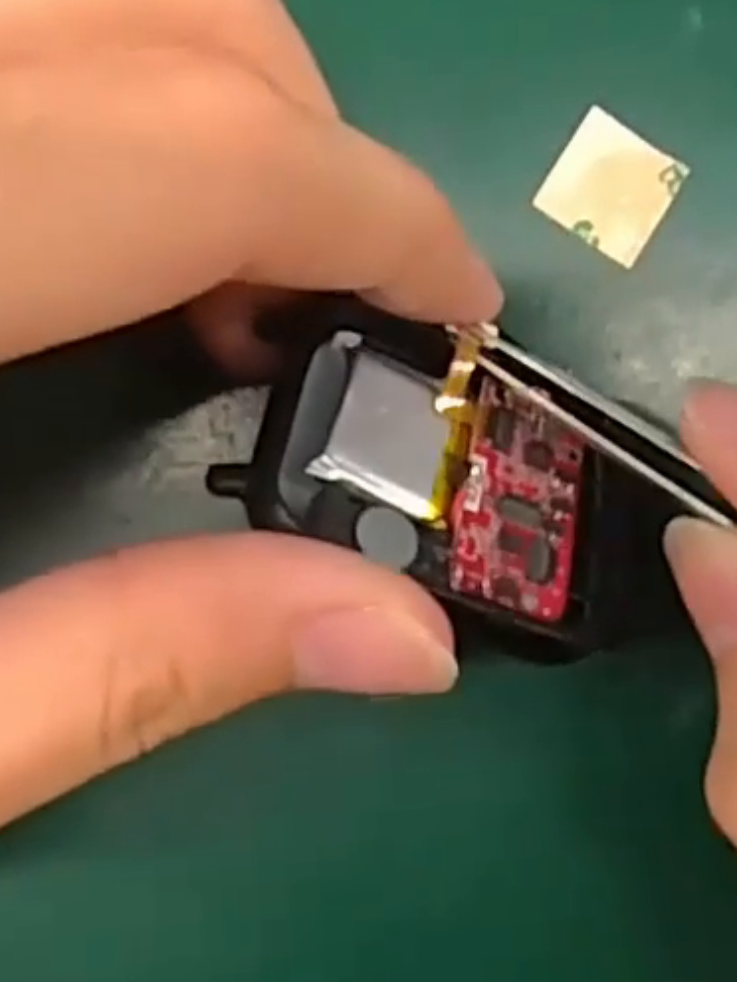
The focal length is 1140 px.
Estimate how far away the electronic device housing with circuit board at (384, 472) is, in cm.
12.9
